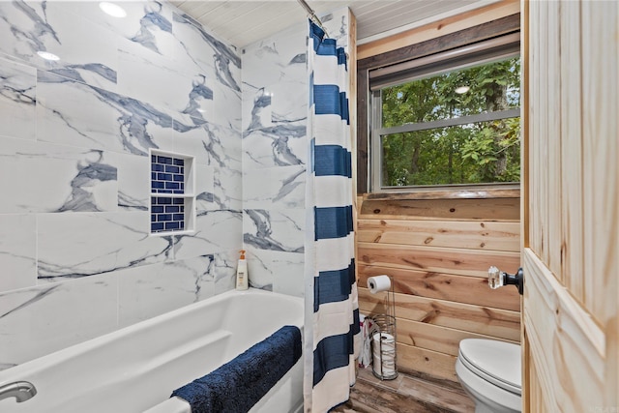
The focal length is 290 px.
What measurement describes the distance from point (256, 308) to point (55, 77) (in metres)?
1.69

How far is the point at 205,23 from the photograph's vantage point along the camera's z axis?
201 cm

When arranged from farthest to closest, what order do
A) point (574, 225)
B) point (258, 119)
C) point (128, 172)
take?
point (258, 119), point (128, 172), point (574, 225)

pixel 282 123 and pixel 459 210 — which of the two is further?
pixel 282 123

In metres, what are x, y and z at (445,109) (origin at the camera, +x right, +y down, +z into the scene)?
(0.91, -0.65, 1.91)

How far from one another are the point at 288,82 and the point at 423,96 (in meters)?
0.96

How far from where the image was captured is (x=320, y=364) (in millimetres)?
1461

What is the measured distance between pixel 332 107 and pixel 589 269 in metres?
1.44

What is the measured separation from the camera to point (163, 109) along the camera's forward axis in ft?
5.71

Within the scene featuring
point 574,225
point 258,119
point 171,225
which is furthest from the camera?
point 258,119

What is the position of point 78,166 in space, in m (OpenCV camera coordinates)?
(-1.10, -0.19, 1.36)

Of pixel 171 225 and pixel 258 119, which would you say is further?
pixel 258 119

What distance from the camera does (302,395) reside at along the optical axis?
1.53m

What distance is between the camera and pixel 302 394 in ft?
5.01

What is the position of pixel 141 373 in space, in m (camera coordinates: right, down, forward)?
(-0.85, 0.84, 1.44)

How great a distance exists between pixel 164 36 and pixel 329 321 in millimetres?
1948

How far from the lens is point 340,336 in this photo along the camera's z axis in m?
1.54

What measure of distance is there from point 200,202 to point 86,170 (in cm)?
68

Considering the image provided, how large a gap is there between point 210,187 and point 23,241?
3.31ft

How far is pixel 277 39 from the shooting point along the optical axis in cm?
217

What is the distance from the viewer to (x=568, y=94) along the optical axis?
293 millimetres

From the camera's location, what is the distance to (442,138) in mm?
1909
